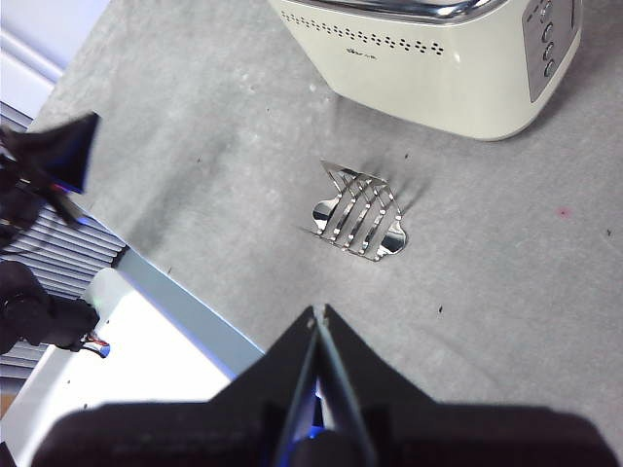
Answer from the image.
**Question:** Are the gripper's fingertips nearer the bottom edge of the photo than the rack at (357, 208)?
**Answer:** yes

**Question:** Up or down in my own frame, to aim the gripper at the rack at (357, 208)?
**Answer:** down

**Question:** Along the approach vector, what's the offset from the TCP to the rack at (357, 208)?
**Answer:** ~34.3cm

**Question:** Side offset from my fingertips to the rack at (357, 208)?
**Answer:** right 4.1cm

